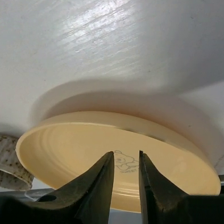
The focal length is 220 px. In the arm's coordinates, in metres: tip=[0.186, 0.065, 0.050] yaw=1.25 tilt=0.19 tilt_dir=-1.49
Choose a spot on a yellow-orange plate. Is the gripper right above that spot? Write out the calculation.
Yellow-orange plate: pixel (61, 148)
Where the gripper would land: (136, 110)
Gap right in the picture ~ -0.084 m
Gap up in the picture ~ -0.078 m
Picture right, in the arm's axes = (cos(yaw), sin(yaw)) = (cos(1.25), sin(1.25)) = (0.315, 0.949)
Picture up, in the arm's axes = (-sin(yaw), cos(yaw)) = (-0.949, 0.315)
Move = gap right * picture right + gap up * picture up = -0.084 * (0.315, 0.949) + (-0.078) * (-0.949, 0.315) = (0.048, -0.104) m
Goal = tip + move = (0.186, 0.065) + (0.048, -0.104) = (0.234, -0.039) m
Length of the move = sqrt(0.048**2 + (-0.104)**2) = 0.115 m
Lined up (within 0.02 m)? 0.115 >= 0.02, so no
